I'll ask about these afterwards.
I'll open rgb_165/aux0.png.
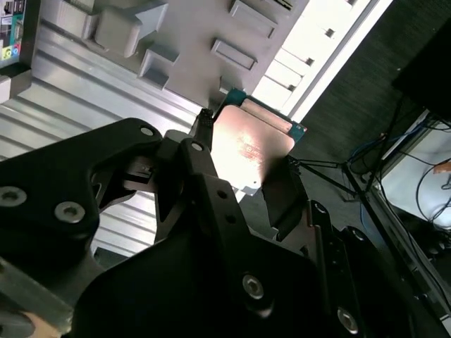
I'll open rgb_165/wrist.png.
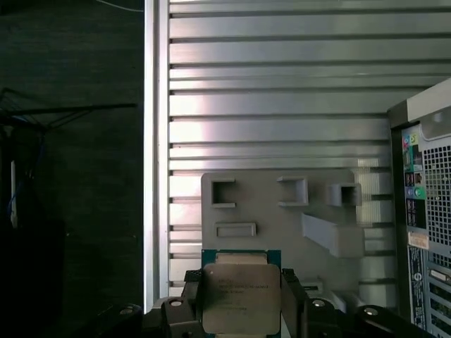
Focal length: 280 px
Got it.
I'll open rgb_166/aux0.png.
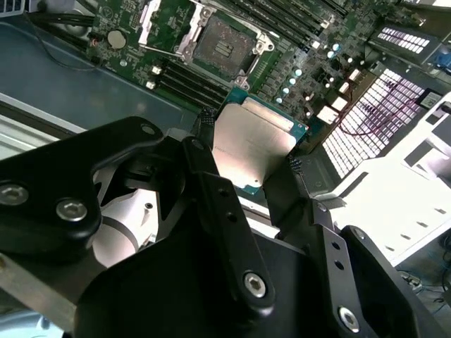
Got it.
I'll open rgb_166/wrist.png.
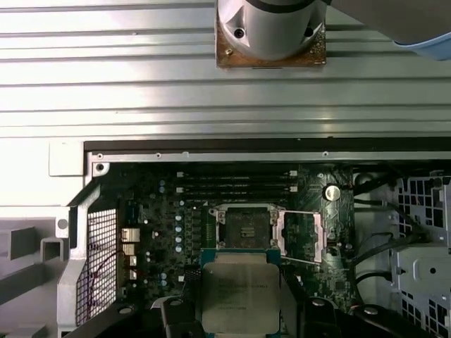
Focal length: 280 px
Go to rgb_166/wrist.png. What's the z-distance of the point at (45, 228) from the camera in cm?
40.0 centimetres.
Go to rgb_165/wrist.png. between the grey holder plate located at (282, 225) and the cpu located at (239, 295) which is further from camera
Farther: the grey holder plate
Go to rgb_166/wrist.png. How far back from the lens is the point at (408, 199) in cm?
Maybe 35.5 centimetres.
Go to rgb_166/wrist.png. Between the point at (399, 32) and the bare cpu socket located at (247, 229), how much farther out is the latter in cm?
The bare cpu socket located at (247, 229) is farther by 13.2 centimetres.
